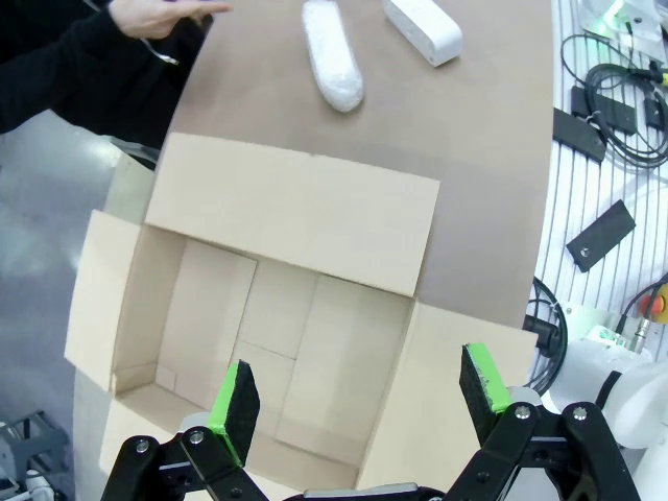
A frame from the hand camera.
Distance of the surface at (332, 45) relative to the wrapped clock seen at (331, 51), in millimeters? 11 millimeters
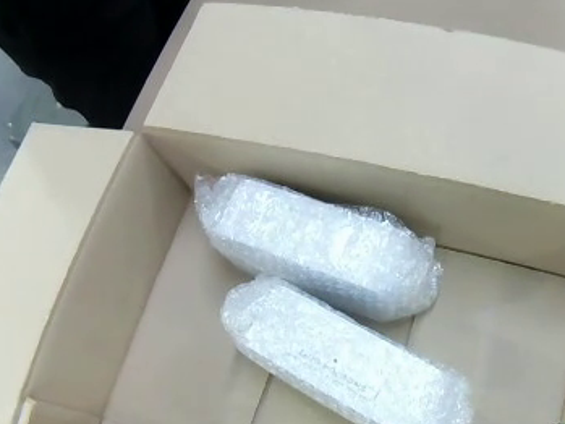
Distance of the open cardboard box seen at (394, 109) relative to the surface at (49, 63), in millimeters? 534 millimeters
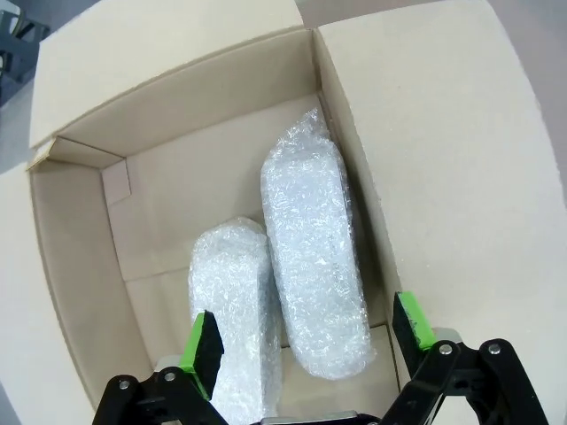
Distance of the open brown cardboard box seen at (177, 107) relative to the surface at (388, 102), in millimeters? 160 millimeters
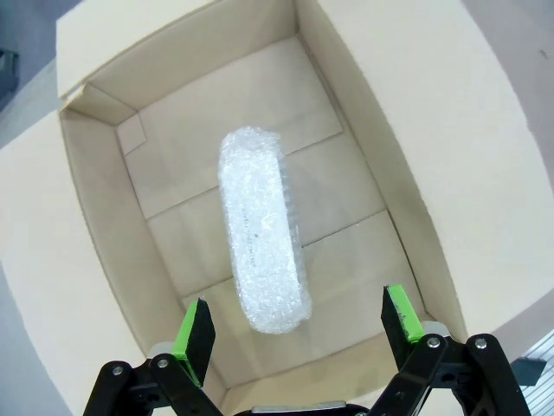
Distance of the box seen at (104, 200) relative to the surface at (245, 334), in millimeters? 205 millimeters
